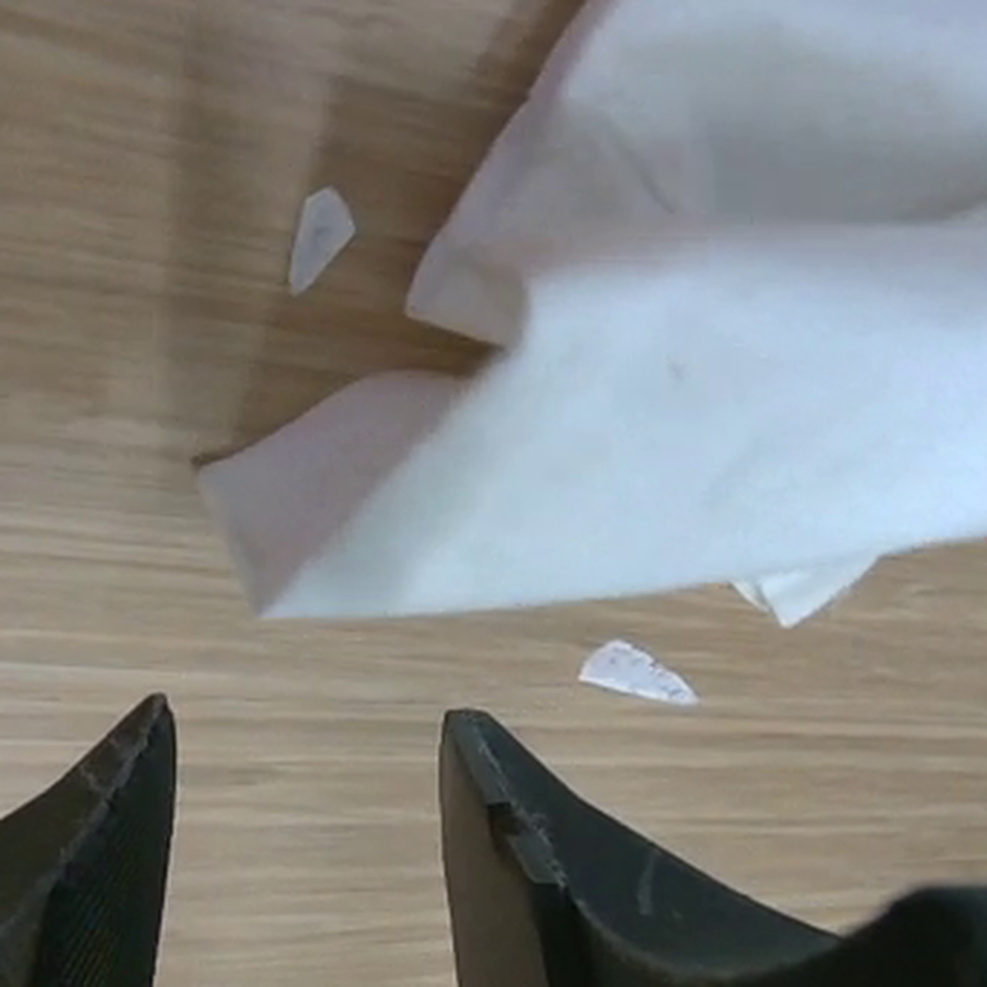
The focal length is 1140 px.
In the gripper's forward direction, the gap from the tips to the cloth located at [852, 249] measures 5cm.
The cloth lies to the gripper's right.
